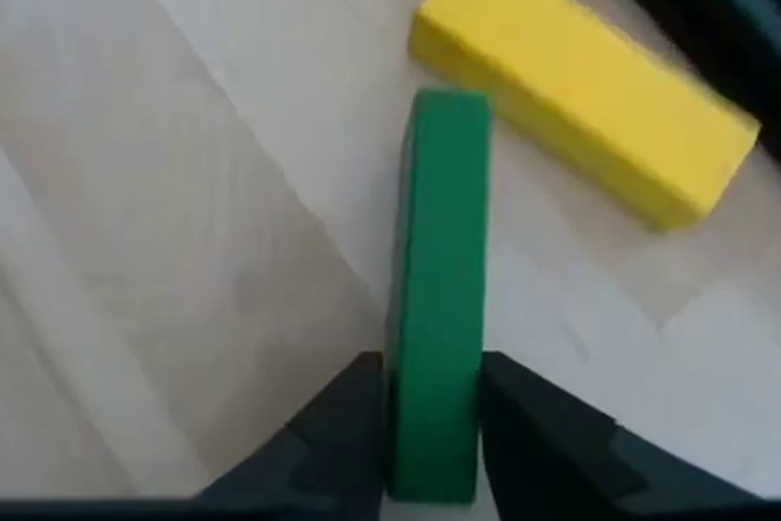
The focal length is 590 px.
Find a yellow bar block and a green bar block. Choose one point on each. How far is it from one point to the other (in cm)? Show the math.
Yellow bar block: at (582, 90), depth ~ 12.2 cm
Green bar block: at (444, 291), depth ~ 10.5 cm
Offset in the image plane ~ 5.3 cm
Depth offset = 12.2 - 10.5 = 1.7 cm
Total distance = sqrt(offset in the image plane**2 + depth offset**2) = sqrt(5.3**2 + 1.7**2) = 5.6 cm
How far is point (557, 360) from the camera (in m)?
0.126
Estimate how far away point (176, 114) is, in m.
0.132
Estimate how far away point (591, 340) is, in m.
0.127
